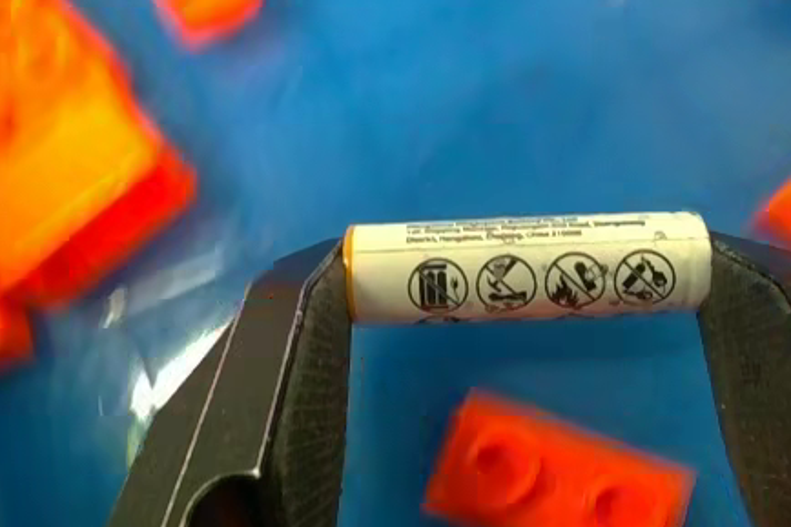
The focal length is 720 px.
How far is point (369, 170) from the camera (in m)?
0.13
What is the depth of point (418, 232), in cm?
9.8
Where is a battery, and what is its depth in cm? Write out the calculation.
Pixel: (575, 265)
Edges: (347, 275), (710, 260)
Span in pixels = √((710 − 347)² + (275 − 260)²) = 363 px
Real span ≈ 4.8 cm
Depth = focal length × real span ÷ span in pixels = 720 × 4.8 ÷ 363 = 9.5 cm
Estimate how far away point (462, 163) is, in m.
0.13
